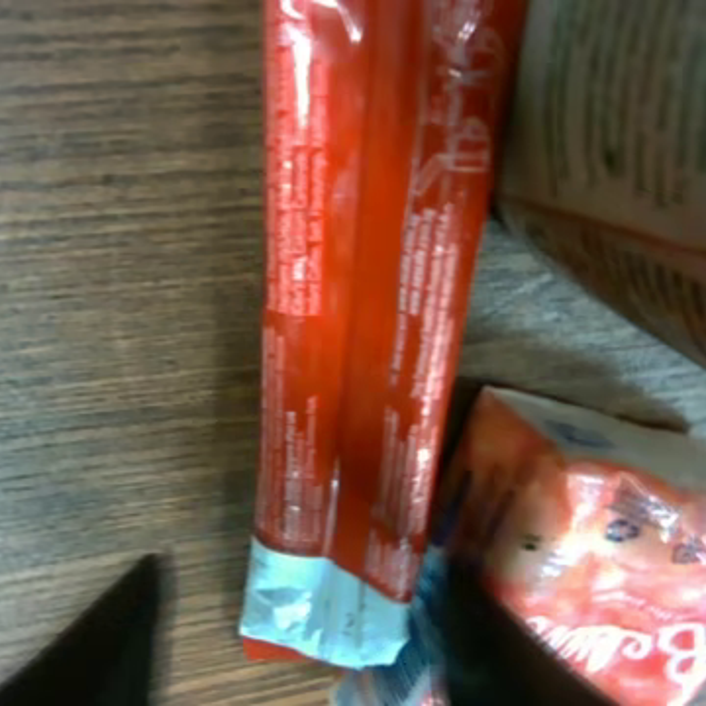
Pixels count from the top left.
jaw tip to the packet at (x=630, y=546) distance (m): 0.047
